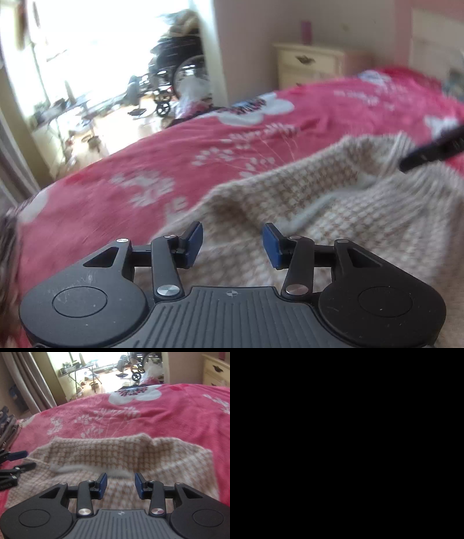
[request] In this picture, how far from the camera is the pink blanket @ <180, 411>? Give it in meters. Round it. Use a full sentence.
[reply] The range from the camera to the pink blanket @ <180, 411> is 0.31 m.
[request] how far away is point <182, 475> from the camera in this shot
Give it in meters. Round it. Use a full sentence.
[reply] The camera sees point <182, 475> at a depth of 0.18 m.
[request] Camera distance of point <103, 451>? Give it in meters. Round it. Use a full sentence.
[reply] In camera coordinates, point <103, 451> has a depth of 0.26 m.
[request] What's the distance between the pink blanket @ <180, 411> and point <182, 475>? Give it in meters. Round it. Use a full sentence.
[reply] Point <182, 475> lies at a distance from the pink blanket @ <180, 411> of about 0.21 m.
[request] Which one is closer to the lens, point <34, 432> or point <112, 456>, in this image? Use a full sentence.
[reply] Of point <34, 432> and point <112, 456>, the shallower in depth is point <112, 456>.
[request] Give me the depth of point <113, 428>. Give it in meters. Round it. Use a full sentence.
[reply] The picture puts point <113, 428> at a depth of 0.33 m.
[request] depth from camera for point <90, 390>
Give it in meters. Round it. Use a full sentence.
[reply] From the lens, point <90, 390> is about 2.01 m away.
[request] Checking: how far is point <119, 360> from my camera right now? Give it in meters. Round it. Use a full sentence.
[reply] Seen from the camera, point <119, 360> lies at a depth of 1.71 m.
